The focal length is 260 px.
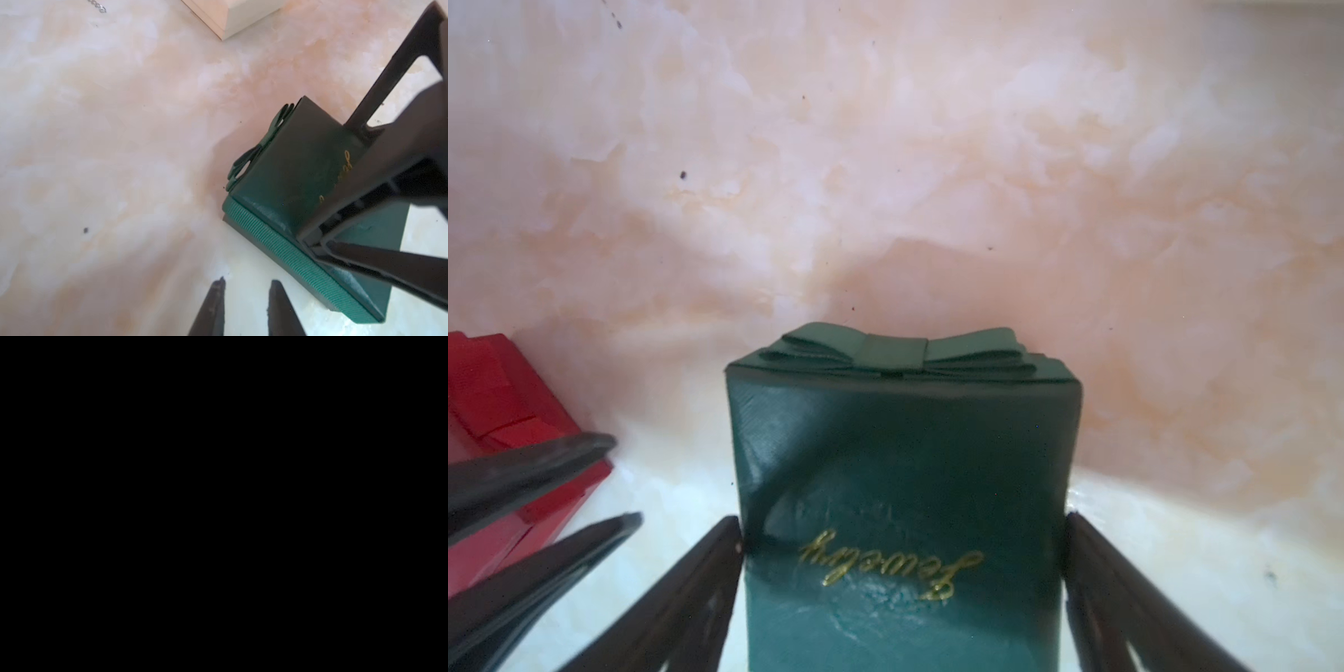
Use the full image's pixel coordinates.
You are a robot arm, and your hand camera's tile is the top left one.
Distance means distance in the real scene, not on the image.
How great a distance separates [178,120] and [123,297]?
4.03 inches

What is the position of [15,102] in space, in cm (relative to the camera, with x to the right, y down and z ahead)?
(-12.8, -3.9, 17.1)

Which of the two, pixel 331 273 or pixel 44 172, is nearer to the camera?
pixel 331 273

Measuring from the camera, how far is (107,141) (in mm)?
170

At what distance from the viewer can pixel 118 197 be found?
0.522 ft

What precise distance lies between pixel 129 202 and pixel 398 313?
17.4cm

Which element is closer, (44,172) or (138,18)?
(44,172)

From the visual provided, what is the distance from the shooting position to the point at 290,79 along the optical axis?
0.211m

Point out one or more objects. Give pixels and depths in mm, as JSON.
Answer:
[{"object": "green box", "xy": [282, 174], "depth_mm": 127}]

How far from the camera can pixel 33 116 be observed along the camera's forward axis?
16.9cm

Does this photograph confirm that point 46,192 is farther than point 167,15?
No

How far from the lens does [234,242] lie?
0.158m

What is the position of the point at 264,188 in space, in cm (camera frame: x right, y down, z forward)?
(2.0, 0.9, 12.2)

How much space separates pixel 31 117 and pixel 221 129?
0.385 ft

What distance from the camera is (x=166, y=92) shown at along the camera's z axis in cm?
18.9

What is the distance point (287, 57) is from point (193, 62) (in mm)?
85

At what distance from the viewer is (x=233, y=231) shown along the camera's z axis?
0.527 feet

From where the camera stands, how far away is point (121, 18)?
209mm
